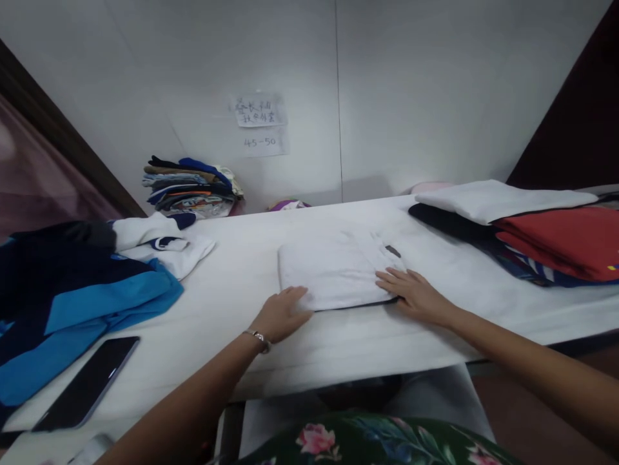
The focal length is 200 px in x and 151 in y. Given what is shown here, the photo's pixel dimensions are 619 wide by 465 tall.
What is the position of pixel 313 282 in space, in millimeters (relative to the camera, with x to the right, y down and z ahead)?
(9, 156, 465)

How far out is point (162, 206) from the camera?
1169 mm

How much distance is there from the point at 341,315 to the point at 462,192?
23.11 inches

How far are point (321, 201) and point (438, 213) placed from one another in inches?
38.60

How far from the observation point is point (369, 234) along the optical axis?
2.057 feet

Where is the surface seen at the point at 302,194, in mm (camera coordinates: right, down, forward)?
(-55, -392, 1546)

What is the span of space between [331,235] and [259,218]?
0.43m

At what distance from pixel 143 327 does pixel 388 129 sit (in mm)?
1800

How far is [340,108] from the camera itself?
4.112ft

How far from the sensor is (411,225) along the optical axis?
73.6cm

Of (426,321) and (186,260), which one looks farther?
(186,260)

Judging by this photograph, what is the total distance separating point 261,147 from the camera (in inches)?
51.00

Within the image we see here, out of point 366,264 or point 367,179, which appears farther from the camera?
point 367,179

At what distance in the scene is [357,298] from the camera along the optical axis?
0.42 m

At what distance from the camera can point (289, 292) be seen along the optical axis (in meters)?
0.44

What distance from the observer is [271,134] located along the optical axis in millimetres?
1279

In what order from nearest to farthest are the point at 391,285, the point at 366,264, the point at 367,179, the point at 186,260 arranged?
1. the point at 391,285
2. the point at 366,264
3. the point at 186,260
4. the point at 367,179

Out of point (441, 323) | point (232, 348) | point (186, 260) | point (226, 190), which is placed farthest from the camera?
point (226, 190)

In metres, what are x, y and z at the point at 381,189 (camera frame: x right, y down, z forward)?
(0.633, -0.493, 1.753)

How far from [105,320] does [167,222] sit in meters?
0.39

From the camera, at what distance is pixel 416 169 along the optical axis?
1.63 meters

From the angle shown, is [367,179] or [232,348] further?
[367,179]

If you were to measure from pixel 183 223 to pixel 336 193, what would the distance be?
1.16 metres
